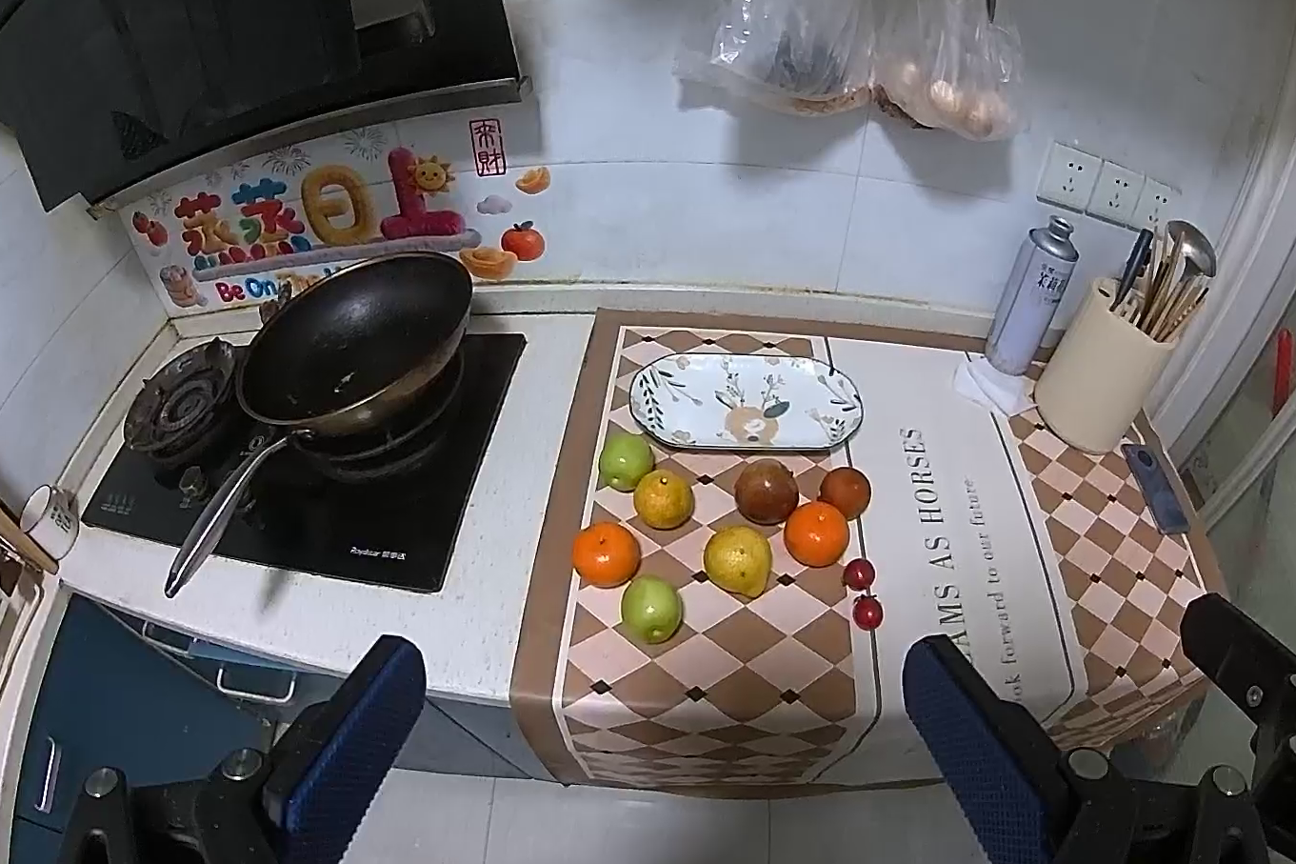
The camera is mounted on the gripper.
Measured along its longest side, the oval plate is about 28.3 cm.
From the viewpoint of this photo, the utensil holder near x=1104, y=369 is 57.6 cm away.
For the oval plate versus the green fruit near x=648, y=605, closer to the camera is the green fruit.
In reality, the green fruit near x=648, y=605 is 5.5 cm wide.
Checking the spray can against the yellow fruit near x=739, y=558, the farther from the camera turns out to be the spray can.
